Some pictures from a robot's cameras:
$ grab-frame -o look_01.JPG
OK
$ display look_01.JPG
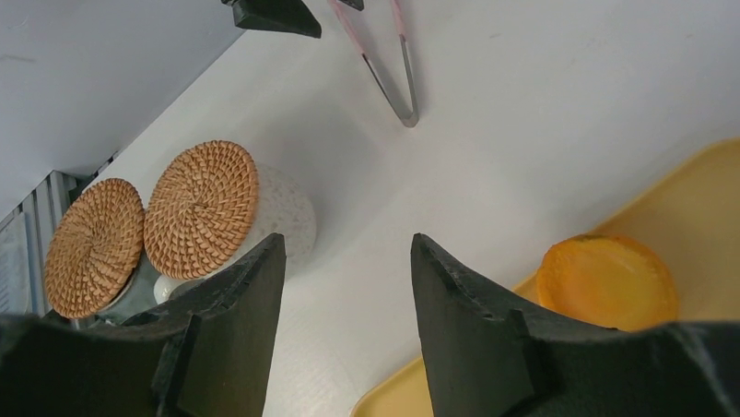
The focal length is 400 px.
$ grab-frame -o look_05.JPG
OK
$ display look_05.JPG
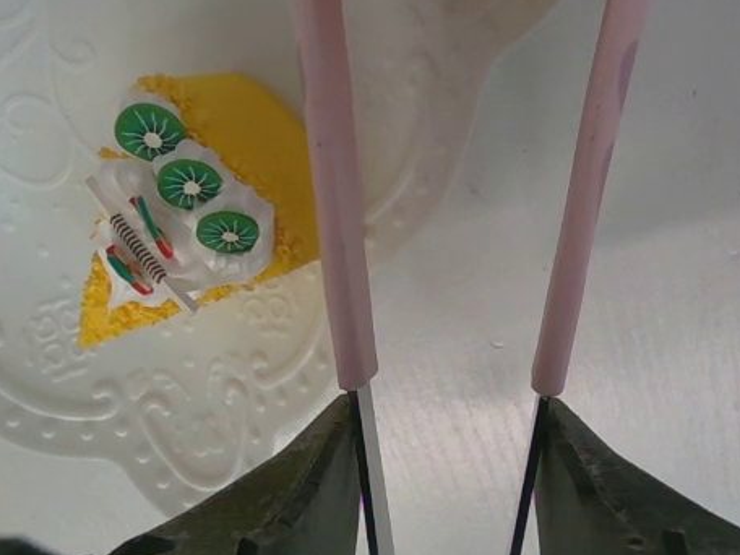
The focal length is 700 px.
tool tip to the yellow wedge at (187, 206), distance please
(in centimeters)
Something like 7.1 cm.
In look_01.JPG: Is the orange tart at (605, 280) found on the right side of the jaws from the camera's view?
yes
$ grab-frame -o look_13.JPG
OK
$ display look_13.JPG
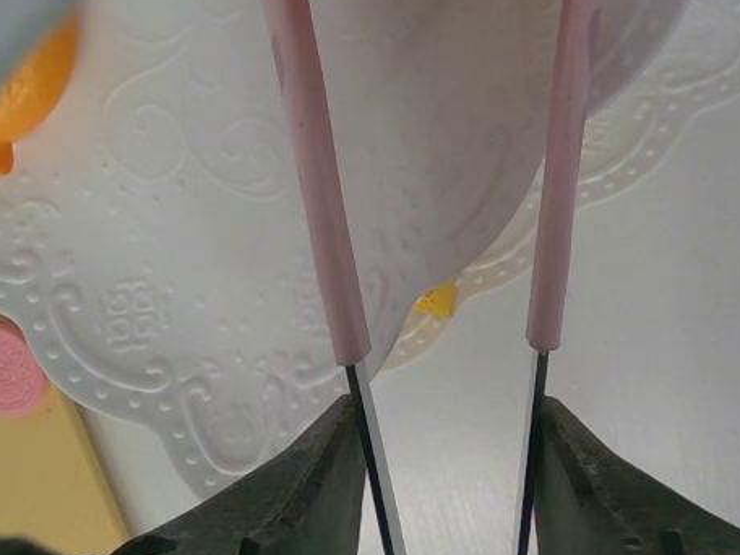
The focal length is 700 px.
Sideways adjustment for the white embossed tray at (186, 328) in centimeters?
Estimate: 6.7 cm to the left.
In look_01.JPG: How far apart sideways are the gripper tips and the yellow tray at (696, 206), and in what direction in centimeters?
19.4 cm to the right or so.
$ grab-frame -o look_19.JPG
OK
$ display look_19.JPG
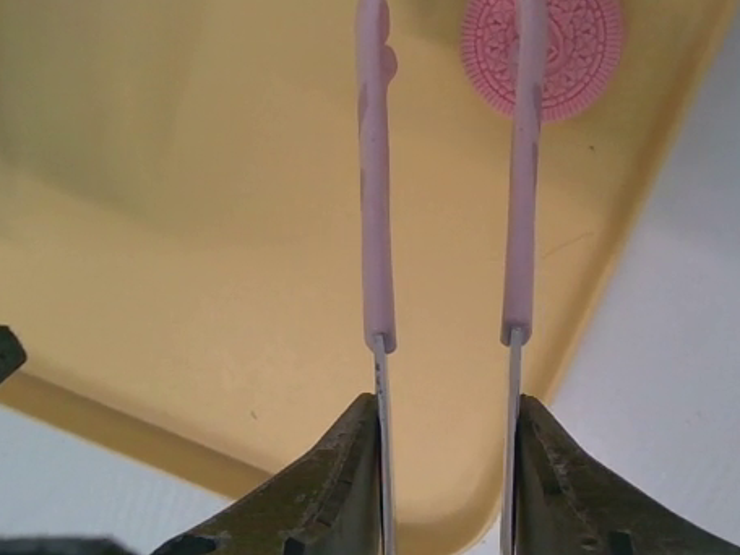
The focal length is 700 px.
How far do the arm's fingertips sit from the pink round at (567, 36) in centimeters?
Something like 10.5 cm.
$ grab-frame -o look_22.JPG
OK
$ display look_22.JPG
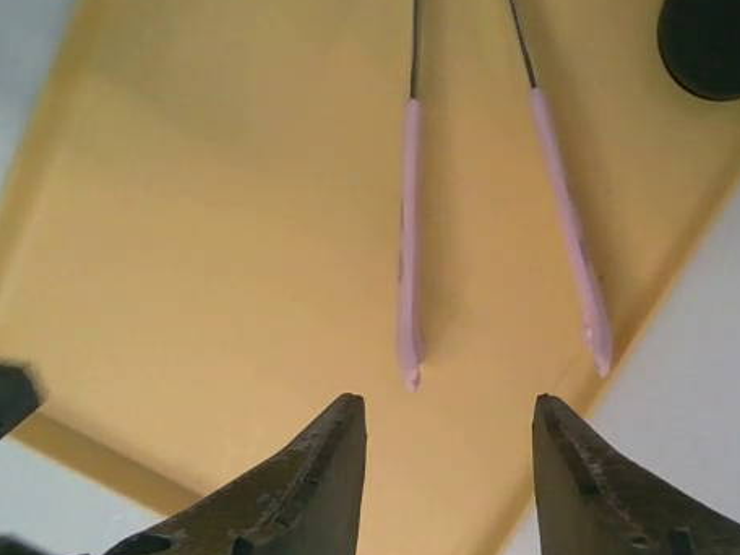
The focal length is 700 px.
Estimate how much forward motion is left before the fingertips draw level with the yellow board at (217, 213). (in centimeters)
I'd say 11.1 cm.
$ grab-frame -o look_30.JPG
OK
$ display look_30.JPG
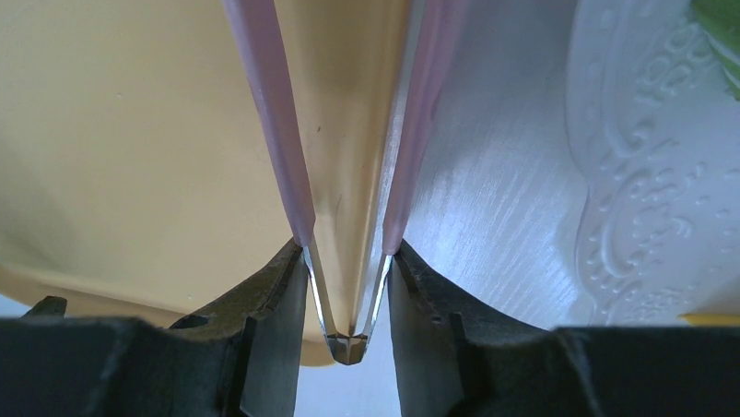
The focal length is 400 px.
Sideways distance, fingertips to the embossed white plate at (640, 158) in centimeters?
I'd say 8.0 cm to the right.
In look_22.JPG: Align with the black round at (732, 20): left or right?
The black round at (732, 20)? right.
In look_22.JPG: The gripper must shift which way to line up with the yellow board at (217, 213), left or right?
Left for the yellow board at (217, 213).
